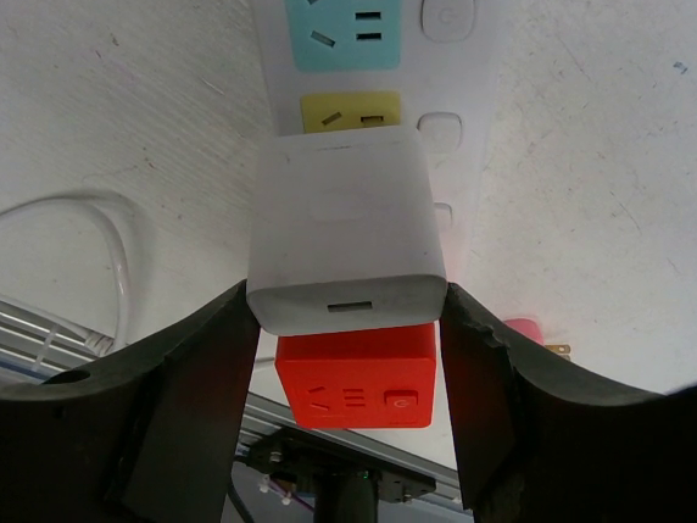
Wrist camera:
How wide is the white adapter at column 344, row 257, so I know how far to open the claw? Use centimetres. -> 5.1
Give the 3D distance separating the red adapter at column 368, row 379 and the white power strip at column 383, row 28. Use centimetres. -> 12.2
